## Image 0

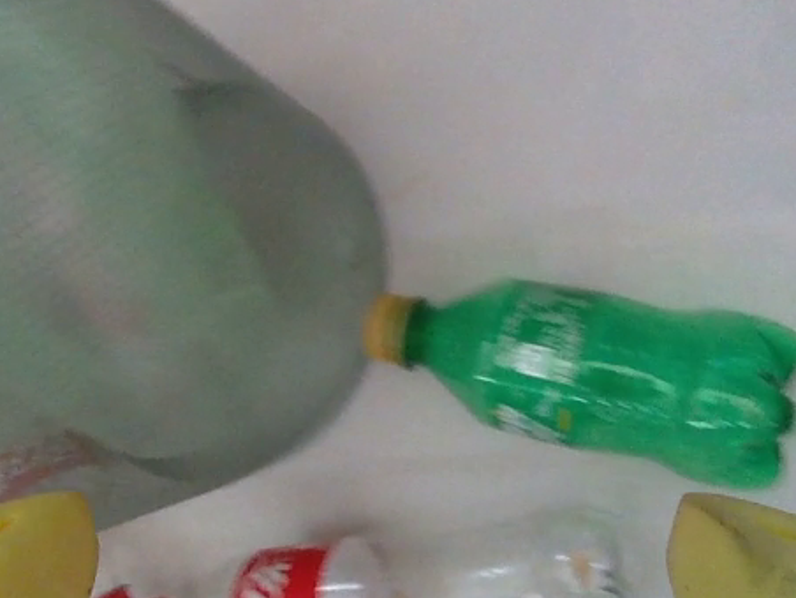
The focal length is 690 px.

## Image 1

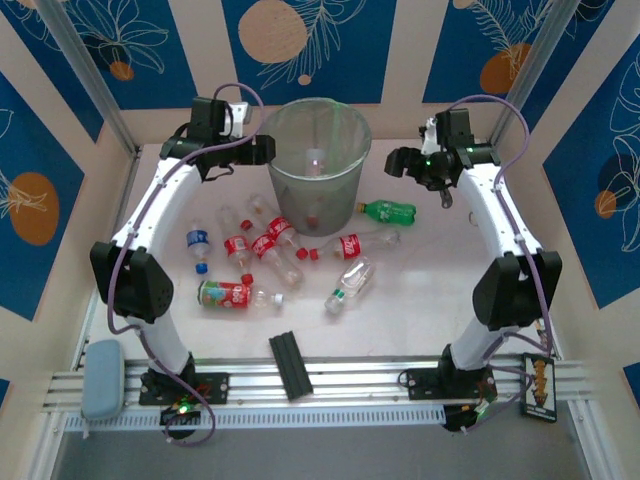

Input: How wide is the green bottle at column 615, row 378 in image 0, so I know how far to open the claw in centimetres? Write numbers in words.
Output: six centimetres
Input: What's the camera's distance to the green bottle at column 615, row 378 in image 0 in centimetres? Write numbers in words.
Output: twenty-four centimetres
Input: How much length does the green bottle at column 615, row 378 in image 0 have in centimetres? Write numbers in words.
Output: sixteen centimetres
